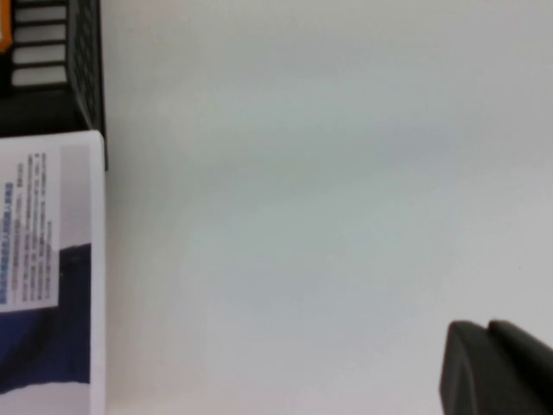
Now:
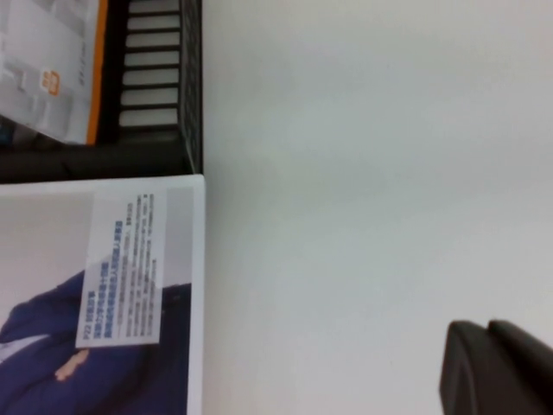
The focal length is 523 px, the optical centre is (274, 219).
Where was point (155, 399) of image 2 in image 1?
[56, 362]
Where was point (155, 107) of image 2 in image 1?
[49, 64]
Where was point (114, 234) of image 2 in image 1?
[4, 197]
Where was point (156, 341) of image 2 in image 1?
[55, 303]
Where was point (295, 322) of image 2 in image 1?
[206, 279]
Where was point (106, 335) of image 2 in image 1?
[1, 301]
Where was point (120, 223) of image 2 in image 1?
[11, 185]
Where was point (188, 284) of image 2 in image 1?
[88, 245]
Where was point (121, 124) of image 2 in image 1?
[13, 83]
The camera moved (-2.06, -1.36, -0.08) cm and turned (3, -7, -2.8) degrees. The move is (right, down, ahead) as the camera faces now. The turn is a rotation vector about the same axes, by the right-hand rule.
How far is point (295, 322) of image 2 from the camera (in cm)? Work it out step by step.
Same point in image 1: (206, 279)
Lens distortion: small
With the camera's turn undone = (206, 279) rotated by (-3, 7, 2.8) degrees = (267, 304)
Shift in x = 267 - 295 = -28 px
Pixels from centre = 267 - 274 = -7 px
Depth = (focal length × move right - pixels from centre × move ahead) / shift = (523 × (-2.06) - (-7) × (-0.08)) / (-28) = (-1077.38 - 0.56) / (-28) = -1077.94 / (-28) = 38.5 cm
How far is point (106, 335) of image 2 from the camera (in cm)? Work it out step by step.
Same point in image 1: (1, 301)
Lens distortion: small
With the camera's turn undone = (1, 301) rotated by (-3, 7, 2.8) degrees = (72, 313)
Shift in x = 72 - 106 = -34 px
Pixels from centre = 72 - 274 = -202 px
Depth = (focal length × move right - pixels from centre × move ahead) / shift = (523 × (-2.06) - (-202) × (-0.08)) / (-34) = (-1077.38 - 16.16) / (-34) = -1093.54 / (-34) = 32.2 cm
